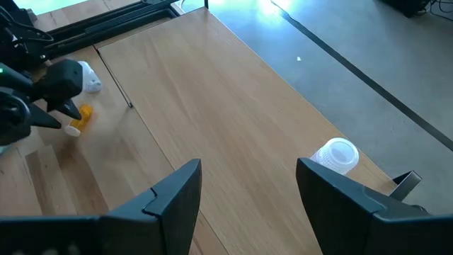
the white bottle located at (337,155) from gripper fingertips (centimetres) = 13.8
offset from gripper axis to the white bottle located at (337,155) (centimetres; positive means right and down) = (8.9, 4.4)
